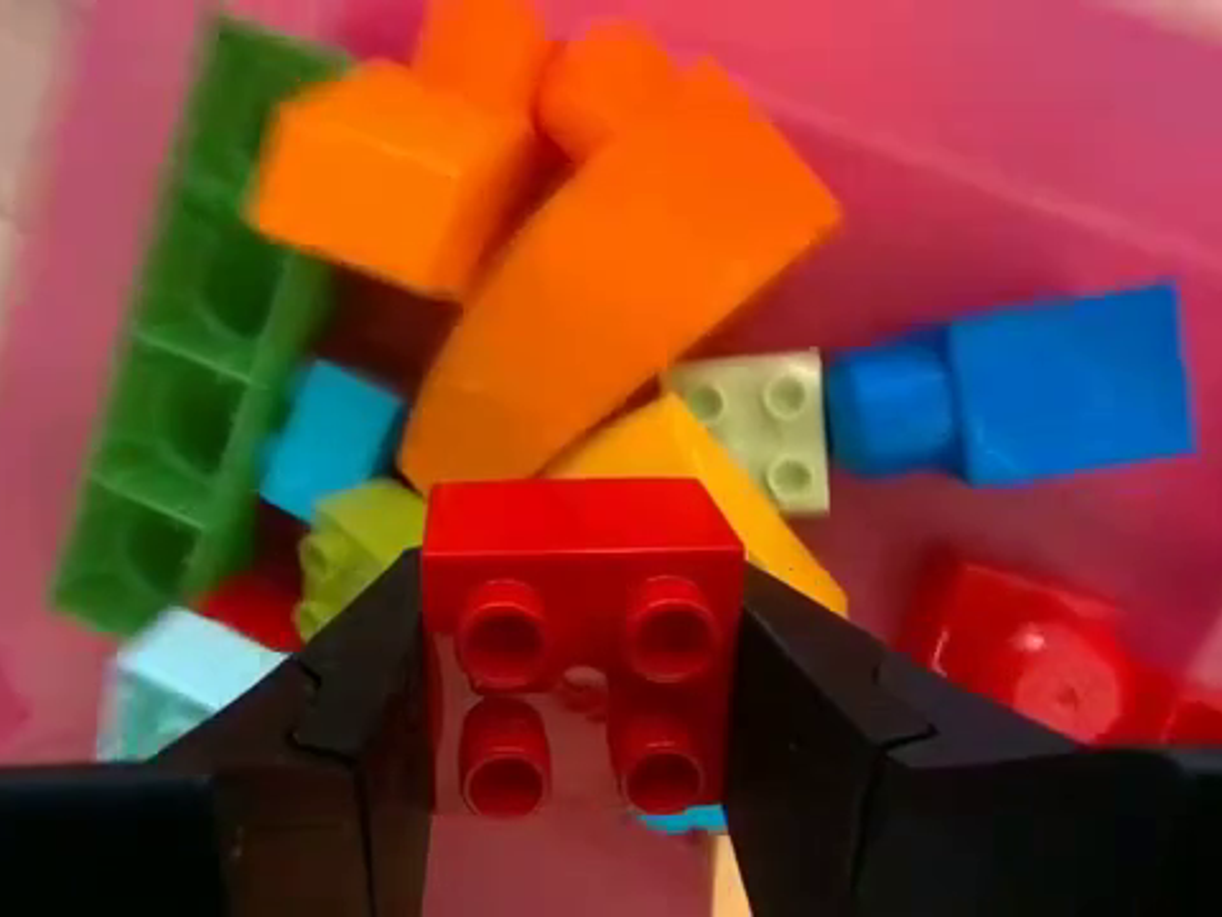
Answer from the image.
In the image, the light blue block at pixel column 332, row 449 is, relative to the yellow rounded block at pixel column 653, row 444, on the left.
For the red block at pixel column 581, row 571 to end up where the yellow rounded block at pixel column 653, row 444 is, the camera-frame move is 2.1 cm right, 1.4 cm up and 7.2 cm forward.
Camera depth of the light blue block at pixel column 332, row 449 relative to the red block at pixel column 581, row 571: farther.
